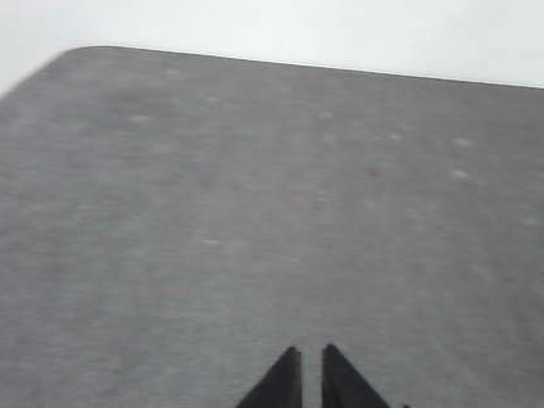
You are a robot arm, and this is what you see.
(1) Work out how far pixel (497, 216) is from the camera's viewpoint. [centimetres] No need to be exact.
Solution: 44 centimetres
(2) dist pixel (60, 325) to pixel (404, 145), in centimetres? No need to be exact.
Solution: 35 centimetres
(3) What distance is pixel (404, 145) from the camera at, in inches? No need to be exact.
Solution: 21 inches
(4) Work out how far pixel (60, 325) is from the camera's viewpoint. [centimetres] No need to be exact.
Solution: 31 centimetres
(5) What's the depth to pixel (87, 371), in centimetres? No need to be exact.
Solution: 29 centimetres
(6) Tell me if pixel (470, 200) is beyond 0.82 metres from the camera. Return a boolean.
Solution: False
